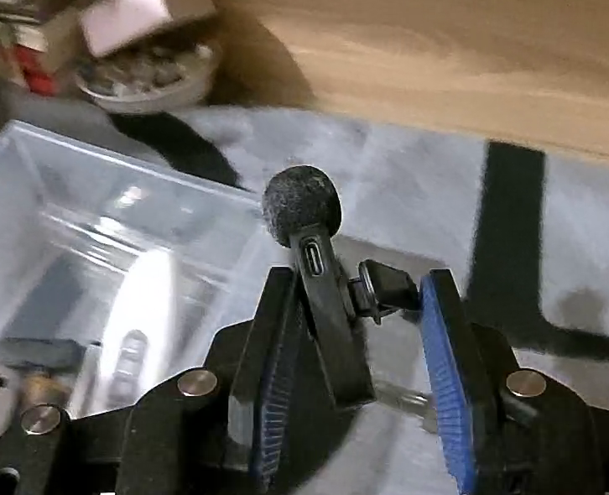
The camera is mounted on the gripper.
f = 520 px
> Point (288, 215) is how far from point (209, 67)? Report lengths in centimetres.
24.7 cm
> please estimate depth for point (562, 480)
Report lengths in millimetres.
57 mm
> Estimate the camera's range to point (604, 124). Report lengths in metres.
0.326 m
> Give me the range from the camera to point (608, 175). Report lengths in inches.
11.6 in
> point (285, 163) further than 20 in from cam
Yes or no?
no
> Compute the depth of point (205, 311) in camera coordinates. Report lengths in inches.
10.2 in
